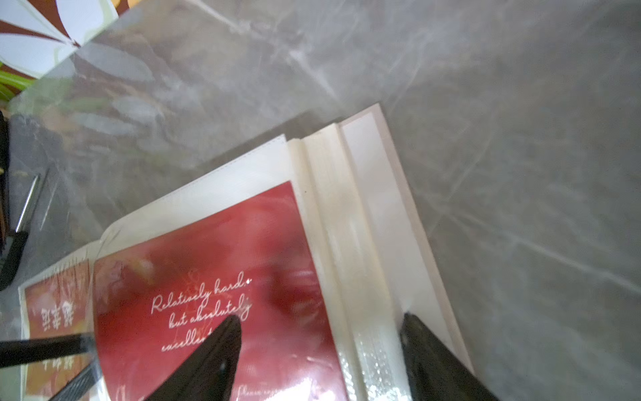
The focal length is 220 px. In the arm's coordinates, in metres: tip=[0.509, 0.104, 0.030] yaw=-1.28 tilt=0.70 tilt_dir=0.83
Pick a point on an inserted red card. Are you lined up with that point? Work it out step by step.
Inserted red card: pixel (234, 263)
Spot straight below the gripper: (324, 323)
Error right in the image ≈ -0.050 m
Error up in the image ≈ 0.021 m
Image right, in the arm's axes = (cos(yaw), sin(yaw)) = (cos(-1.28), sin(-1.28)) = (0.287, -0.958)
Image up, in the arm's axes = (-sin(yaw), cos(yaw)) = (0.958, 0.287)
Move = error right · image right + error up · image up = -0.050 · (0.287, -0.958) + 0.021 · (0.958, 0.287) = (0.006, 0.054) m
Target = tip + move = (0.509, 0.104) + (0.006, 0.054) = (0.515, 0.158) m
Distance to move = √(0.006² + 0.054²) = 0.054 m
Lined up (within 0.02 m)? 0.054 ≥ 0.02, so no
